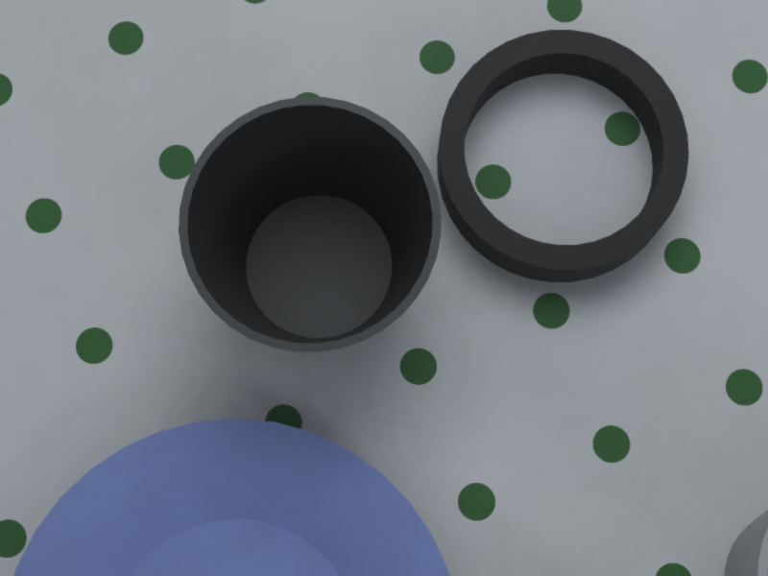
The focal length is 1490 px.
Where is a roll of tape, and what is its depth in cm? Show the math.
Location: (599, 69)
Endpoints: (481, 255), (637, 55)
Size in pixels = √((637 − 481)² + (255 − 55)²) = 254 px
Physical size ≈ 9.8 cm
Distance = focal length × physical size ÷ size in pixels = 1490 × 9.8 ÷ 254 = 57.5 cm
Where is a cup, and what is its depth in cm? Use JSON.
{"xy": [309, 224], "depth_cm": 58.2}
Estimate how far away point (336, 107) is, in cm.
51.6
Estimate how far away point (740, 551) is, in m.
0.521
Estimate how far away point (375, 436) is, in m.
0.571
